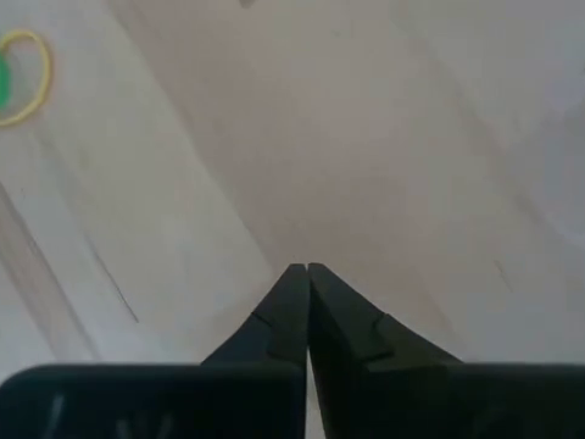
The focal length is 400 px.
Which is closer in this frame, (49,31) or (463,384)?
(463,384)

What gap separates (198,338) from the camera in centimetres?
16.6

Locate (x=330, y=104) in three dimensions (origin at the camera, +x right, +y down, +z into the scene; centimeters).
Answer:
(1.4, -4.3, 14.9)

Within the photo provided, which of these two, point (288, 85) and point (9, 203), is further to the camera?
point (9, 203)

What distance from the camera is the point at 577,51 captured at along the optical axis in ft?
0.441

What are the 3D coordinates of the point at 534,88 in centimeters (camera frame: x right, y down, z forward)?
(8.1, -4.4, 13.7)

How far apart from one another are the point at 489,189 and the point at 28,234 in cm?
19.7

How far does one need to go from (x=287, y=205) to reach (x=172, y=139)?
0.182 ft

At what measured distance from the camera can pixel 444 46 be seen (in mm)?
141

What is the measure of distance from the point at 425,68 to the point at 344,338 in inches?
4.34

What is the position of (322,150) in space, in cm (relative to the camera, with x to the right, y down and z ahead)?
(1.1, -2.6, 15.1)

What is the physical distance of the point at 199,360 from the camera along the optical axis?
0.547ft

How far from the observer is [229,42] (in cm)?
15.4

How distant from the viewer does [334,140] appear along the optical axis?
0.150 m

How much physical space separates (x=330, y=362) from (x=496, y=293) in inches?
3.57

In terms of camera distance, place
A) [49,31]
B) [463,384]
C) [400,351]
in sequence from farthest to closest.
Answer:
1. [49,31]
2. [400,351]
3. [463,384]

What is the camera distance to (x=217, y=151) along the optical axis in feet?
0.520

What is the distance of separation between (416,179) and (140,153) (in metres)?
0.112

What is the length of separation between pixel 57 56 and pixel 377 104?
0.140 m

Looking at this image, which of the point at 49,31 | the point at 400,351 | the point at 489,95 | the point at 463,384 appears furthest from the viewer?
the point at 49,31

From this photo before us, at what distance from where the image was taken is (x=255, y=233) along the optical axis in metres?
0.158

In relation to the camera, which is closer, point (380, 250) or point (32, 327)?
point (380, 250)

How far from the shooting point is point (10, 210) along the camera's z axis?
17.9cm
